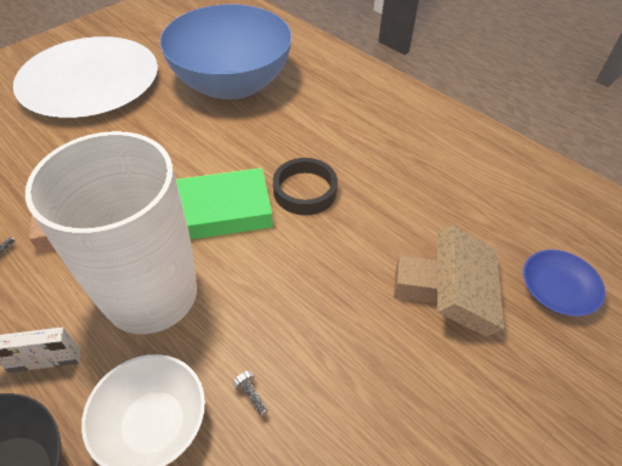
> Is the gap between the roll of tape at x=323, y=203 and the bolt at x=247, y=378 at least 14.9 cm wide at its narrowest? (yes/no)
Yes.
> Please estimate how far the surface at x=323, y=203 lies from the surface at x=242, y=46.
39.9 cm.
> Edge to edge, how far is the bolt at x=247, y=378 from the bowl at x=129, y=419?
3.6 cm.
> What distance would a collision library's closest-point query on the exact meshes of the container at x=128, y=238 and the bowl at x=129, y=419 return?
4.3 cm.
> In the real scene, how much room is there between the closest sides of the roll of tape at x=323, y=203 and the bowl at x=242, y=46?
14.8 cm.
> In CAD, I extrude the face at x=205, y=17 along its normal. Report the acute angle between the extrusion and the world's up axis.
78 deg.
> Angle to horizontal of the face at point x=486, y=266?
31 deg.
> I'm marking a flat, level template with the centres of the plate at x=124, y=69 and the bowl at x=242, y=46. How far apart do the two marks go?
24.8 cm.
